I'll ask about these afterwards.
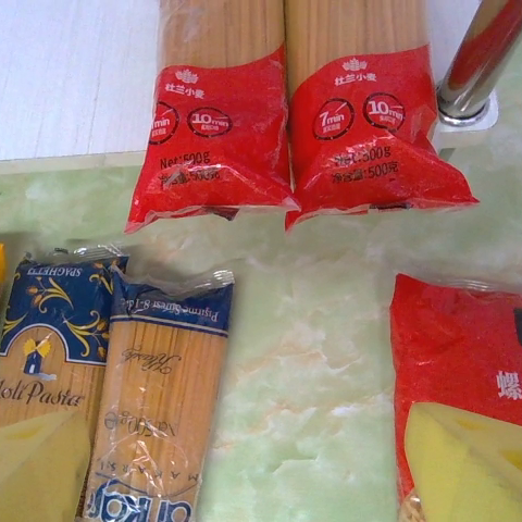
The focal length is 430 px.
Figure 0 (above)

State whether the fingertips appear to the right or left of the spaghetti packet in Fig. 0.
Right.
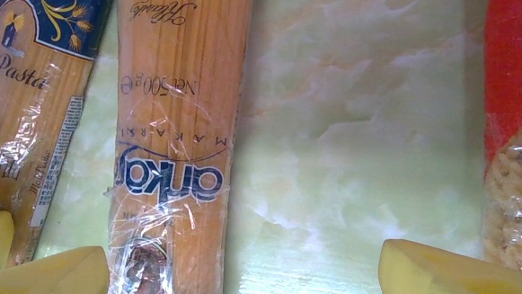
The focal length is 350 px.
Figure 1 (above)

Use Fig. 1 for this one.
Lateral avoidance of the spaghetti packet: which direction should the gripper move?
Right.
